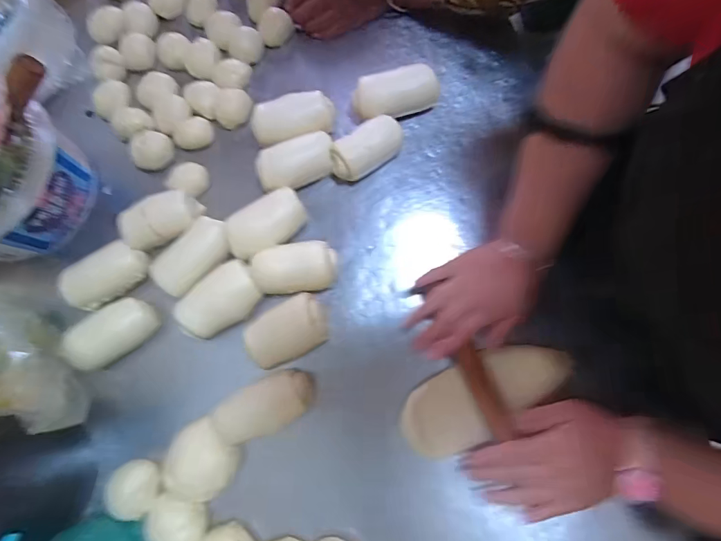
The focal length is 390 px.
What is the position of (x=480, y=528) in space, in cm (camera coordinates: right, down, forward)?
(12.3, 26.4, 39.4)

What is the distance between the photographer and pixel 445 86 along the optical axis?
508 millimetres

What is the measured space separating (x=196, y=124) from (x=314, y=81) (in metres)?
0.169

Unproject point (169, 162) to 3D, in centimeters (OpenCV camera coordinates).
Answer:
(-25.1, -14.2, 50.6)

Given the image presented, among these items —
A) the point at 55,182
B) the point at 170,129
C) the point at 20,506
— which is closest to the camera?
the point at 20,506

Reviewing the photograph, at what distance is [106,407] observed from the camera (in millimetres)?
458

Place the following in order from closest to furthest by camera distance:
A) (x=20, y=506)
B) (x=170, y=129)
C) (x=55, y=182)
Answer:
1. (x=20, y=506)
2. (x=55, y=182)
3. (x=170, y=129)

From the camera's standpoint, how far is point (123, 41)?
0.531 meters

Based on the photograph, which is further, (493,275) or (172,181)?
(172,181)

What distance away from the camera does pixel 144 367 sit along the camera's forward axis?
1.602ft

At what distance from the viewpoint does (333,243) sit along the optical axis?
466 millimetres

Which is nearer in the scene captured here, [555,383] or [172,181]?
[555,383]

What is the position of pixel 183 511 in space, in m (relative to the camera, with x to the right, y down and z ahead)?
(-0.179, 0.244, 0.391)

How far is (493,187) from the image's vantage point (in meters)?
0.464

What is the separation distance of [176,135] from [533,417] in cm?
54.0

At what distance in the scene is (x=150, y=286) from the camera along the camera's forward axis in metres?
0.466

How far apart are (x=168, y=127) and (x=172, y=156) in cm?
4.0

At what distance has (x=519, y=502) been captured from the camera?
0.367m

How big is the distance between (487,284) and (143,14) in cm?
60.0

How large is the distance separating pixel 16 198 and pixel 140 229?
0.392 feet

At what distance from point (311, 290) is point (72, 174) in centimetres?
32.7

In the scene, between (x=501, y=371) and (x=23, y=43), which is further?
(x=23, y=43)

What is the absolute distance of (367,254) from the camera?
465mm
